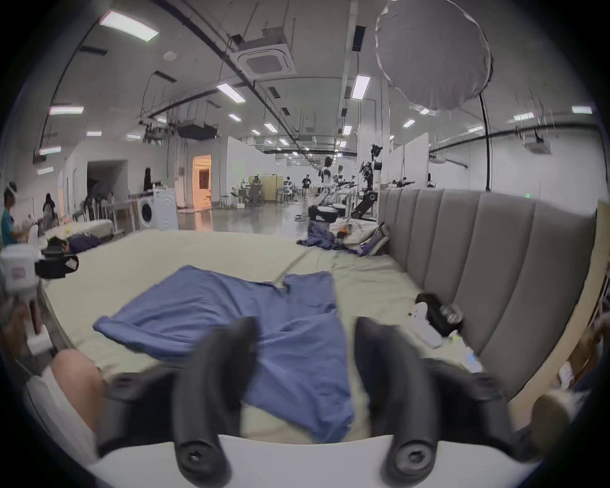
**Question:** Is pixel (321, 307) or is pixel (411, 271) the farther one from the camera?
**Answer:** pixel (411, 271)

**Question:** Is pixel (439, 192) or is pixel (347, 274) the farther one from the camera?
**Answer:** pixel (347, 274)

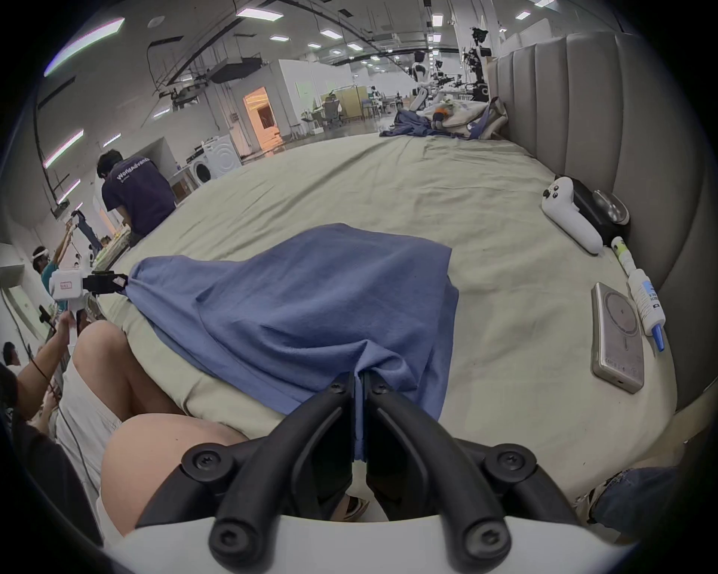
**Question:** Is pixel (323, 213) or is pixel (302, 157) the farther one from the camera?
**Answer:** pixel (302, 157)

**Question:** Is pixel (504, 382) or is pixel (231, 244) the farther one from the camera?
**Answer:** pixel (231, 244)

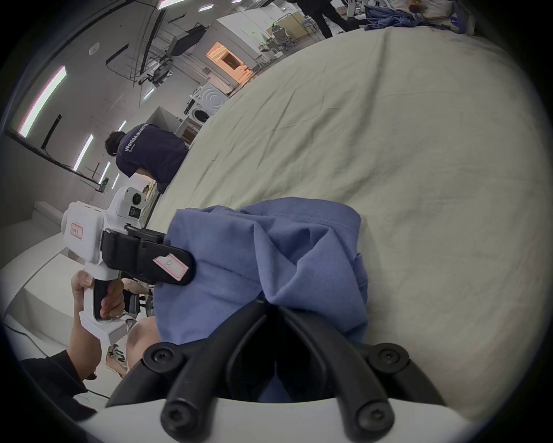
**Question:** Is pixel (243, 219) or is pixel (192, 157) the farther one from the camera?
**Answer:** pixel (192, 157)

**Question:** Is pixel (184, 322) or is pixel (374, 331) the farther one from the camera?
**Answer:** pixel (184, 322)

